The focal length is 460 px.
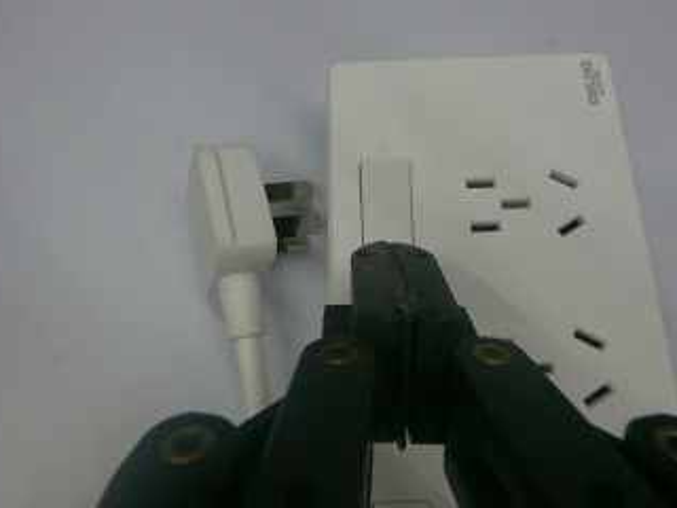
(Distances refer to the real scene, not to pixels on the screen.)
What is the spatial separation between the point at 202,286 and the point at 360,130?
7.2 centimetres

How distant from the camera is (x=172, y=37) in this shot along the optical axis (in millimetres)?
181

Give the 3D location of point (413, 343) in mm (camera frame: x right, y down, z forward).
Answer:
(12, 14, 74)

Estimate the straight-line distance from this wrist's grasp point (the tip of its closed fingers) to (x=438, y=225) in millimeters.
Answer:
25

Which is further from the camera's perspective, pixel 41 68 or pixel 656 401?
pixel 41 68

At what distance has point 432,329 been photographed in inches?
2.83

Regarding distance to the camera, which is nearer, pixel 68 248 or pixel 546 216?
pixel 546 216

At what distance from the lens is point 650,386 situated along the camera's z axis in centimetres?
11.0

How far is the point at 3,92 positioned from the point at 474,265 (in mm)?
188

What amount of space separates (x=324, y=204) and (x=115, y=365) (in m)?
0.085

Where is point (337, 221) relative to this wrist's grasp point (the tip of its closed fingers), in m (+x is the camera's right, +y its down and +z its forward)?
(-0.011, -0.016, 0.016)

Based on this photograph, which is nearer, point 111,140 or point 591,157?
point 591,157

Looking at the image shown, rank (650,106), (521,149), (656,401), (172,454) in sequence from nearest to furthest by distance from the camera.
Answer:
(172,454)
(656,401)
(521,149)
(650,106)

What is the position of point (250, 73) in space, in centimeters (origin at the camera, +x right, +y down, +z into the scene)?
(-3.3, -6.8, 17.4)

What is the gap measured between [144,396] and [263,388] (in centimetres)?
4.6

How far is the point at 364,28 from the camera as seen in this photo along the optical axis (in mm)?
176

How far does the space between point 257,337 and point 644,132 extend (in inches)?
5.79

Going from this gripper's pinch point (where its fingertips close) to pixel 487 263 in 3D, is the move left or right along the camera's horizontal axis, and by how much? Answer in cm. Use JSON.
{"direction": "right", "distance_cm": 2.8}

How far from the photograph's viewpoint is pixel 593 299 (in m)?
0.117

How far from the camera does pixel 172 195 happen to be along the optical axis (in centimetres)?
16.2

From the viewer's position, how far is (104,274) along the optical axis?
0.156 meters

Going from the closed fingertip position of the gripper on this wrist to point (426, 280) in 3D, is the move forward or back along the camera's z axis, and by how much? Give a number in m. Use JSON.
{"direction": "back", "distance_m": 0.030}

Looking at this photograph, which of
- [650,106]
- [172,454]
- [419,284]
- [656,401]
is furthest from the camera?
[650,106]

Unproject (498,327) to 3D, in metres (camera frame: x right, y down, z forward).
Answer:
(0.041, 0.019, 0.117)

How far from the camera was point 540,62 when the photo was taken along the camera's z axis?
0.138 metres

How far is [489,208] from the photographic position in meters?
0.126

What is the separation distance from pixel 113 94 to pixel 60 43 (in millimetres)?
35
